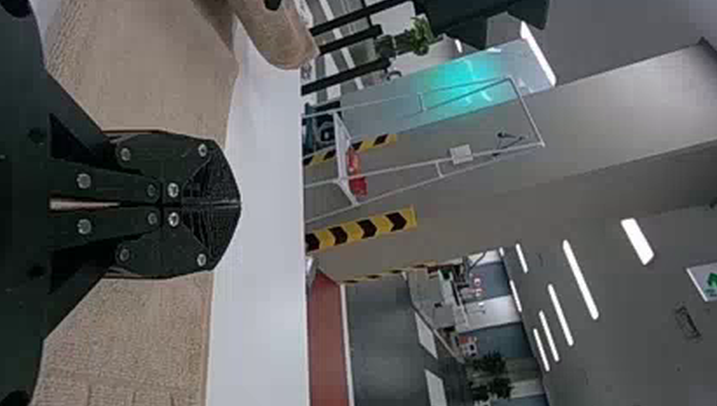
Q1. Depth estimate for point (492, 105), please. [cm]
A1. 248.9 cm

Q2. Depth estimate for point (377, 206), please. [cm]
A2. 237.0 cm

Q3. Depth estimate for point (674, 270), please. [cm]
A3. 315.4 cm

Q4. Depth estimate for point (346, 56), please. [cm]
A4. 624.6 cm

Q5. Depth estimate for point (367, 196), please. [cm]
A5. 241.4 cm

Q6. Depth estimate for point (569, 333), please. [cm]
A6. 757.3 cm

